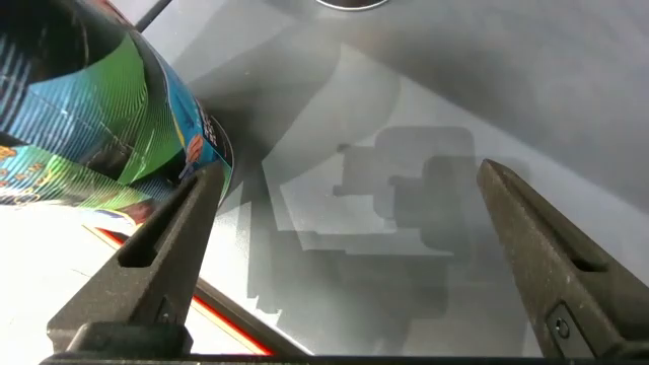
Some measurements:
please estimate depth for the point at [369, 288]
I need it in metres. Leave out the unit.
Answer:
0.154
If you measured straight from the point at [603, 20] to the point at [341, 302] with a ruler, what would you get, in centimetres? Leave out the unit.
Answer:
21.3
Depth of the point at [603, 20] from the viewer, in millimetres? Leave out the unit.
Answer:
189
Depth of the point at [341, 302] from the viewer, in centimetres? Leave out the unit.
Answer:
15.3
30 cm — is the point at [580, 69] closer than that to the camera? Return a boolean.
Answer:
True
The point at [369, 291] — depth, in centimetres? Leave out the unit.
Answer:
15.4
